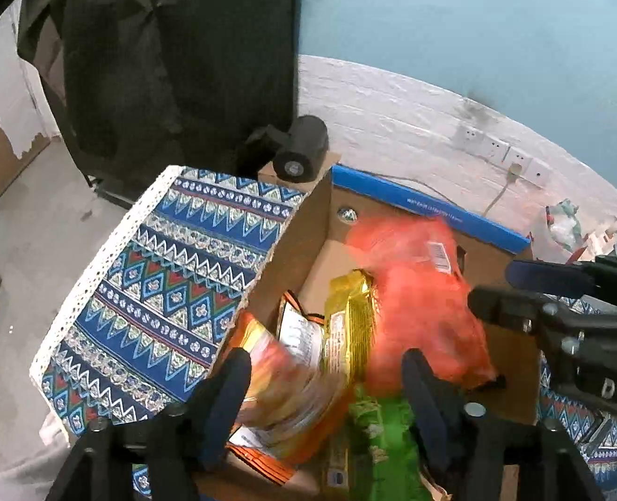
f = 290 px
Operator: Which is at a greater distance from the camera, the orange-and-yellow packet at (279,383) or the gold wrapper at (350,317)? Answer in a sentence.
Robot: Between the orange-and-yellow packet at (279,383) and the gold wrapper at (350,317), the greater distance from the camera belongs to the gold wrapper.
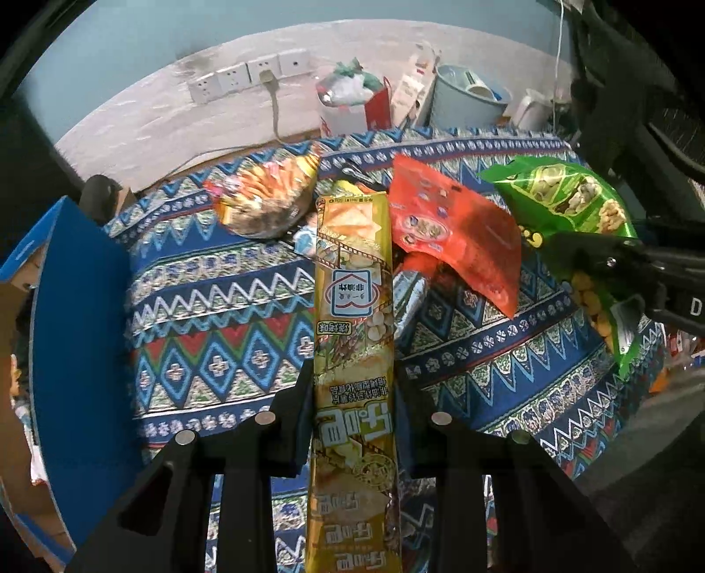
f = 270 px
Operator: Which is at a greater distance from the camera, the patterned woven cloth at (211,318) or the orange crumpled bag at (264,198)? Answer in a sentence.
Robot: Between the patterned woven cloth at (211,318) and the orange crumpled bag at (264,198), the greater distance from the camera belongs to the patterned woven cloth.
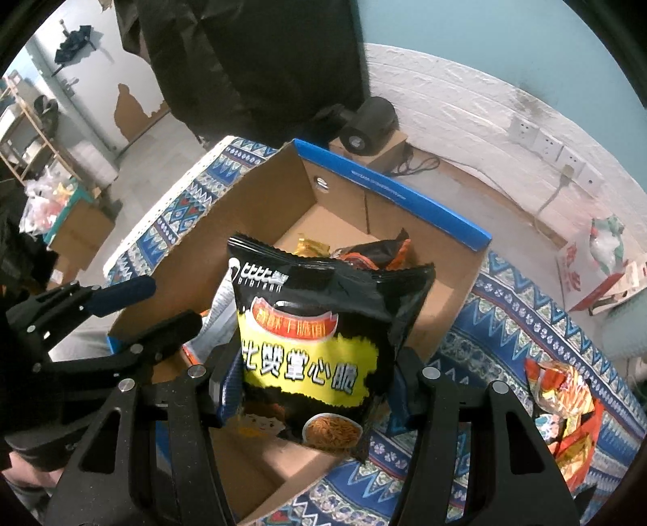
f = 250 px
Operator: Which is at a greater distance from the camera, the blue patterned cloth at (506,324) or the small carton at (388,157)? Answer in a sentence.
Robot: Between the blue patterned cloth at (506,324) and the small carton at (388,157), the greater distance from the camera belongs to the small carton.
